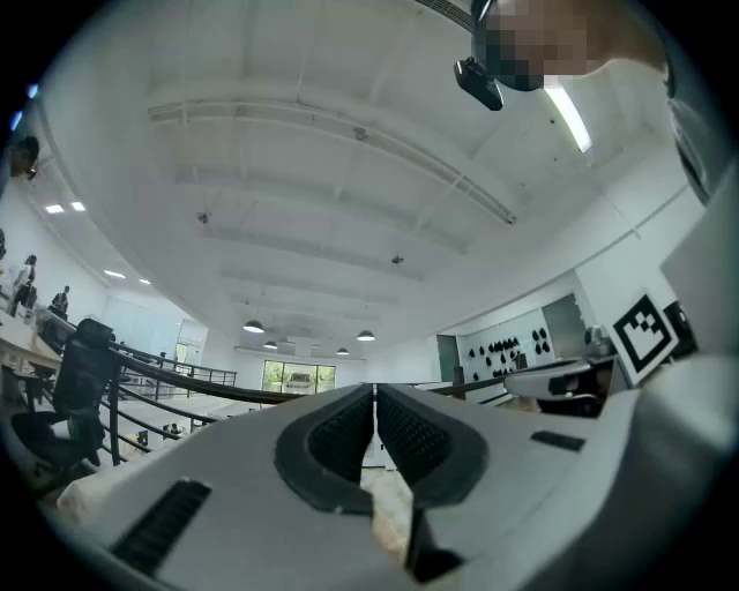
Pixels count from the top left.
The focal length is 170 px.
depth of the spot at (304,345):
6501 mm
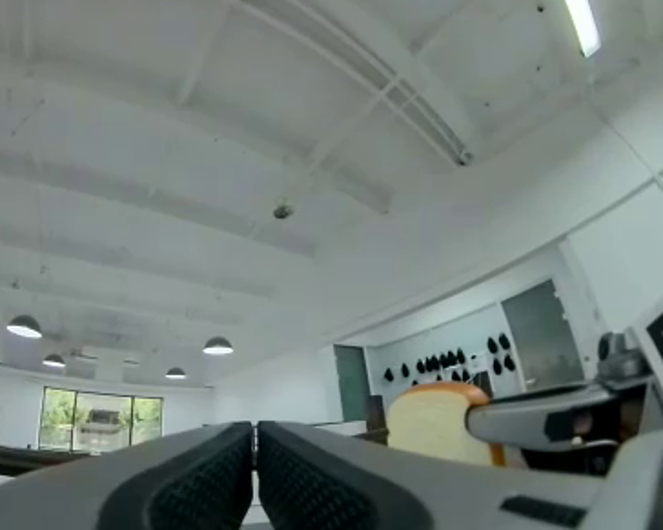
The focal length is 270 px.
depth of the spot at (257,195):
3356 mm
